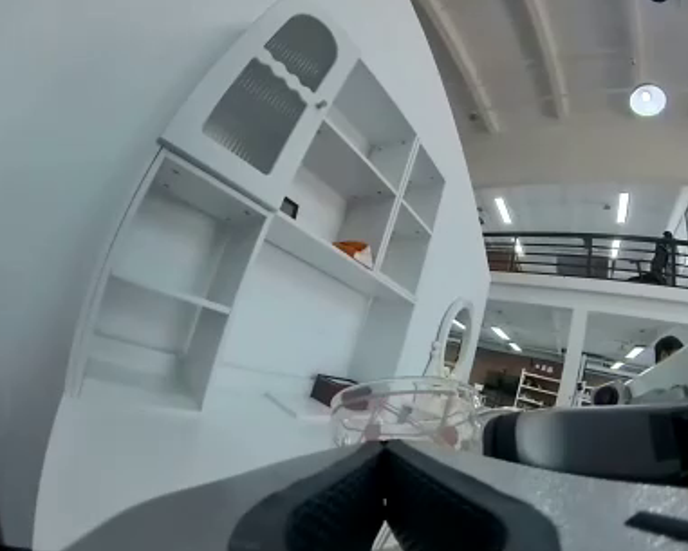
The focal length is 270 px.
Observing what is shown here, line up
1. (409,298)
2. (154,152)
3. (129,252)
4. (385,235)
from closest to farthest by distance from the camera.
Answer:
(154,152) < (129,252) < (385,235) < (409,298)

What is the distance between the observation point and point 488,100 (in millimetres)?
3563

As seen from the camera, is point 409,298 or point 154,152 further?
point 409,298

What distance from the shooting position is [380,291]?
3.597ft

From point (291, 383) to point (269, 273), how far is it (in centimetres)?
42.6

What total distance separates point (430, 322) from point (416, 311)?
0.636m

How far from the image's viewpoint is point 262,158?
62.7 centimetres

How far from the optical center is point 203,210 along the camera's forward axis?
0.762 metres

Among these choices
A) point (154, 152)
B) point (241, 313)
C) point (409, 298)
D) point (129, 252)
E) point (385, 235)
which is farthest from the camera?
point (409, 298)

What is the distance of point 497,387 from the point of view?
5338 mm

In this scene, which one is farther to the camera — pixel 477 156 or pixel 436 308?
pixel 477 156

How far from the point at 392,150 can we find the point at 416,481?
1214mm

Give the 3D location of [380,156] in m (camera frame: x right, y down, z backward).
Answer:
(0.148, -0.521, -1.147)

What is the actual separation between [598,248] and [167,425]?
516.5 cm

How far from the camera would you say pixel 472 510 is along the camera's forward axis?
50 mm

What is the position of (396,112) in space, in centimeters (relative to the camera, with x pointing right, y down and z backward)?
(19.0, -64.2, -99.2)

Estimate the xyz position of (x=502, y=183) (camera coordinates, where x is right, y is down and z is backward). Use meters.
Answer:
(2.487, -1.540, -3.867)

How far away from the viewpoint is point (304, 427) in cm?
71.7

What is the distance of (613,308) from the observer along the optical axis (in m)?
2.745

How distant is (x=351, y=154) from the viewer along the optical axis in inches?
33.99

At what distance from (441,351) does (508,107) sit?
408.3 centimetres

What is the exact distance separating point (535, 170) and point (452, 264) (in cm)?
315.6

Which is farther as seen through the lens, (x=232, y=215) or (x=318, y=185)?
(x=318, y=185)
